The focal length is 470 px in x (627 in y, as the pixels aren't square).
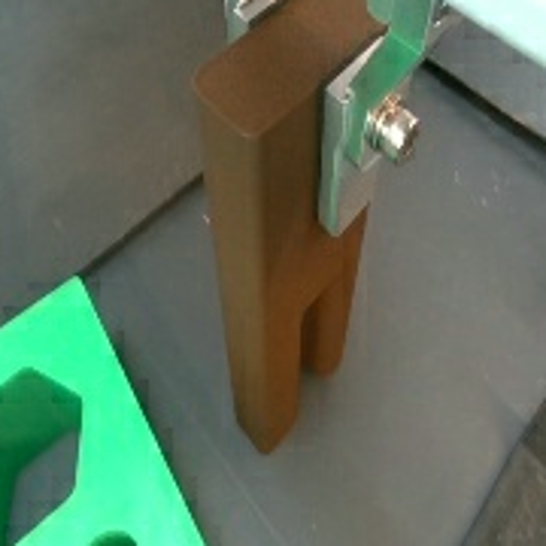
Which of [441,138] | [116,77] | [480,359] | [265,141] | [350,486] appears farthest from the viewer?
[441,138]

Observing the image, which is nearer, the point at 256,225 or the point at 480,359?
the point at 256,225

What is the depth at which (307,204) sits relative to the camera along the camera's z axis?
0.139m

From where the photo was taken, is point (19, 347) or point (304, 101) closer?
point (304, 101)

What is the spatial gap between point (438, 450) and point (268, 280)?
12.8 centimetres

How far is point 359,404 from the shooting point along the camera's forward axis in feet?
0.770

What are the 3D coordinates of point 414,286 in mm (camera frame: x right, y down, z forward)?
(79, 6, 264)

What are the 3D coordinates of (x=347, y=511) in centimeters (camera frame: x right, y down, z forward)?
(3.3, 8.0, 21.3)

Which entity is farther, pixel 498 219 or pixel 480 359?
pixel 498 219

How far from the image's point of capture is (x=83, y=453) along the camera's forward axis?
0.577 feet

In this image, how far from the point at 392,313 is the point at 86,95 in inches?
7.50

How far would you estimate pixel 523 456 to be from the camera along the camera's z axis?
214 millimetres

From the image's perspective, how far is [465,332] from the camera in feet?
0.822

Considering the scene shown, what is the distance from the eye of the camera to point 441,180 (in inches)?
11.78

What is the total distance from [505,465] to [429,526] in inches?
1.67

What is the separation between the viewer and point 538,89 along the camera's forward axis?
302 millimetres

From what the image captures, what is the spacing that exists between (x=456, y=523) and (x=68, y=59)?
260mm

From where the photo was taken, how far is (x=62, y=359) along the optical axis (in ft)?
0.635

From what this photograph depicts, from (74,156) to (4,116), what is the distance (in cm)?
3.5

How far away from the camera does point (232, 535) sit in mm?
210

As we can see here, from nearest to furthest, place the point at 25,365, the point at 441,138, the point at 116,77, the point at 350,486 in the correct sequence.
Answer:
the point at 25,365
the point at 350,486
the point at 116,77
the point at 441,138

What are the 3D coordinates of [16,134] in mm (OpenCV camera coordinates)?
(-132, -53, 245)

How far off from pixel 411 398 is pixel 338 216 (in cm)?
12.3
